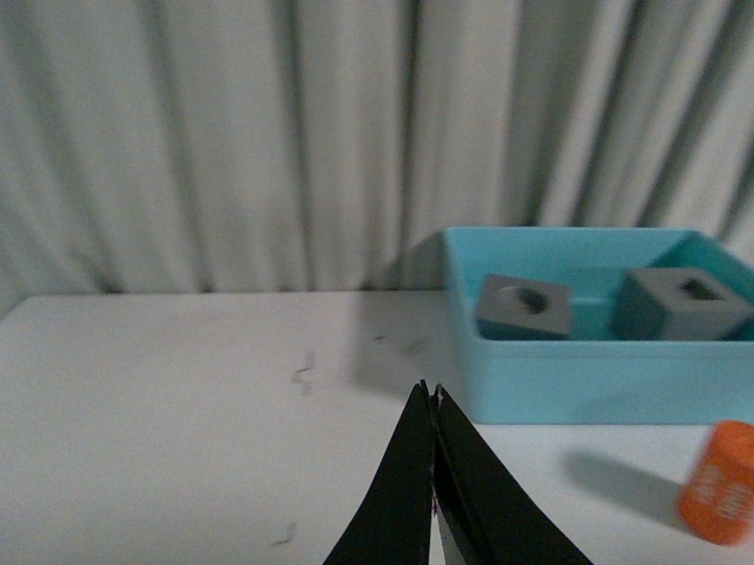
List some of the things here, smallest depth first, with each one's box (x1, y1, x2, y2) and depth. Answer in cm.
1. orange cylinder: [677, 420, 754, 545], 32.6 cm
2. gray block: [613, 267, 754, 340], 46.7 cm
3. gray block: [475, 274, 571, 340], 47.1 cm
4. gray curtain: [0, 0, 754, 313], 51.8 cm

